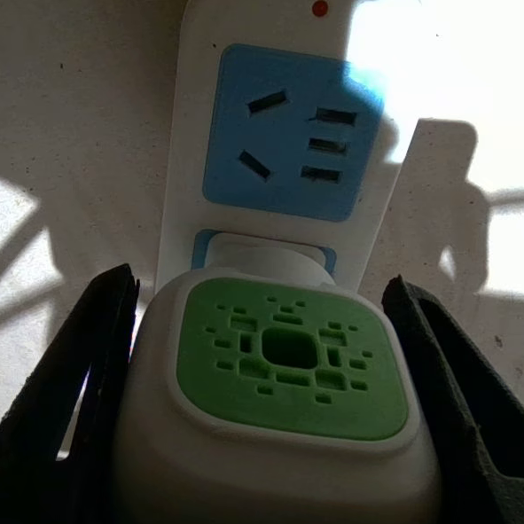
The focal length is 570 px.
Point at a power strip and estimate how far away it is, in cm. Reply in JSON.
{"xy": [290, 133], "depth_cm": 12.0}
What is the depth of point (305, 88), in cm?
11.5
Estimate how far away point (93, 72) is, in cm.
14.4
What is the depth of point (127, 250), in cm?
17.5
